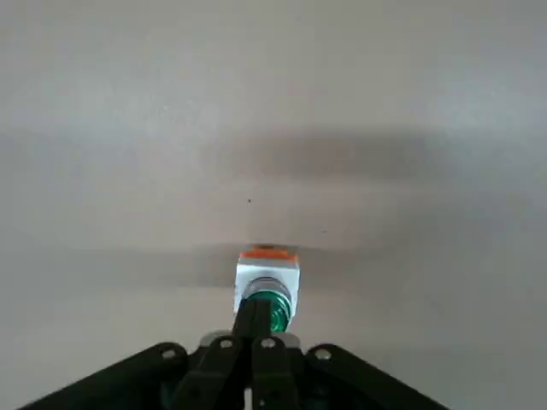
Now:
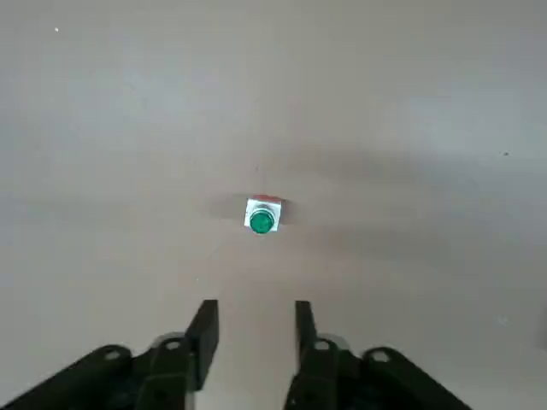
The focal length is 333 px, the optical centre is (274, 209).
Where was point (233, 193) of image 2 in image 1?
[213, 246]
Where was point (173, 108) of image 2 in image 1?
[92, 110]
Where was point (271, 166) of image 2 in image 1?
[274, 195]
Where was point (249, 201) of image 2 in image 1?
[240, 266]
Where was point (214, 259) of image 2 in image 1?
hidden
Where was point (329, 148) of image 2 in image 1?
[373, 156]
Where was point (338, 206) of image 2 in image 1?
[392, 253]
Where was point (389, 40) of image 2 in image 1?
out of view
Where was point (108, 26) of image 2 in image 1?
out of view
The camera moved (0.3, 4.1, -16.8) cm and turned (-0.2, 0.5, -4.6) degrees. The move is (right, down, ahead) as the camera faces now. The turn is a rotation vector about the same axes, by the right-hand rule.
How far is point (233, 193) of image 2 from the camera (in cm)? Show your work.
Same point in image 1: (213, 246)
Lens distortion: small
Corrected for the turn = (213, 246) rotated by (0.2, -0.5, 4.6) degrees = (207, 240)
Shift in y = 240 - 193 = 47 px
Pixels from centre = 240 - 209 = 31 px
Depth = (focal length × move down - pixels from centre × move ahead) / shift = (333 × 4.1 - 31 × (-16.8)) / 47 = (1365.3 - (-520.8)) / 47 = 1886.1 / 47 = 40.1 cm
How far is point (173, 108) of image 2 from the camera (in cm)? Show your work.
Same point in image 1: (92, 110)
Lens distortion: small
Corrected for the turn = (92, 110) rotated by (0.2, -0.5, 4.6) degrees = (97, 94)
Shift in x = 97 - 173 = -76 px
Pixels from centre = 97 - 274 = -177 px
Depth = (focal length × move right - pixels from centre × move ahead) / shift = (333 × 0.3 - (-177) × (-16.8)) / (-76) = (99.9 - 2973.6) / (-76) = -2873.7 / (-76) = 37.8 cm
